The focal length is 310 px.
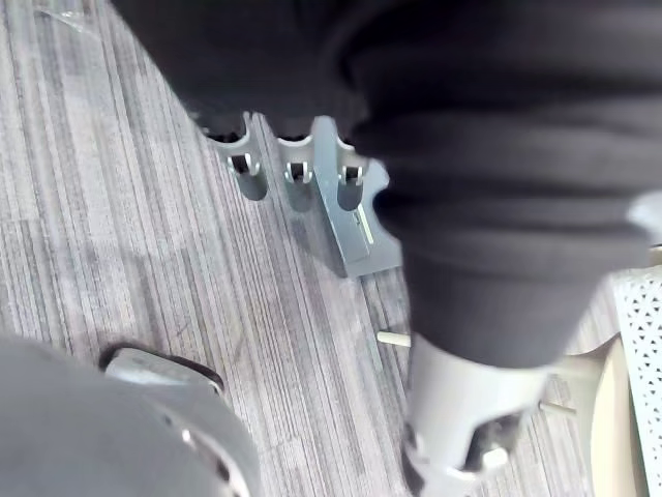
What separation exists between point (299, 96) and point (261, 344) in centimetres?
55.8

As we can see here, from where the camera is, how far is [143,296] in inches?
19.87

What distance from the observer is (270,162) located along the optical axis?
0.632 metres

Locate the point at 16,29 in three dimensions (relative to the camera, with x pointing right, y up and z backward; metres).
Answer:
(-0.512, 0.365, -0.471)

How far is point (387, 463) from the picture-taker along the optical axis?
0.650 m

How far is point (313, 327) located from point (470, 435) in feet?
1.838

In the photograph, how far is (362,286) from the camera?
0.684 metres

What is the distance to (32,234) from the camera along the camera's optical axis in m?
0.454

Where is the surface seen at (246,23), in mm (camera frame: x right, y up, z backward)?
(-15, 38, -50)

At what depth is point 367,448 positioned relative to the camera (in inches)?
25.00

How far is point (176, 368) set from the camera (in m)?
0.508

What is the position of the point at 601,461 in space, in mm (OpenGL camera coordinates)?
(260, -199, -307)

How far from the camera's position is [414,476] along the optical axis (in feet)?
0.305

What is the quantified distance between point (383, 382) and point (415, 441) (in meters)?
0.626

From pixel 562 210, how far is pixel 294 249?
1.959ft

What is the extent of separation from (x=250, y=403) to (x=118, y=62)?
634 millimetres

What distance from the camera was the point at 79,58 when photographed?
50.7 cm

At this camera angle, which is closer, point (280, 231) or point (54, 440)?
point (54, 440)

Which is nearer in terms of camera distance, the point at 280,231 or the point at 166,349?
the point at 166,349

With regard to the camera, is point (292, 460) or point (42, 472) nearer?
point (42, 472)

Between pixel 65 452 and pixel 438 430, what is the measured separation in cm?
14.7

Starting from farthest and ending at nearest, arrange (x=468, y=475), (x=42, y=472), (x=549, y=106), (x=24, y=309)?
1. (x=24, y=309)
2. (x=42, y=472)
3. (x=468, y=475)
4. (x=549, y=106)

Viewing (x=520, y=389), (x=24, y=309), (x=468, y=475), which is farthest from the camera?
(x=24, y=309)
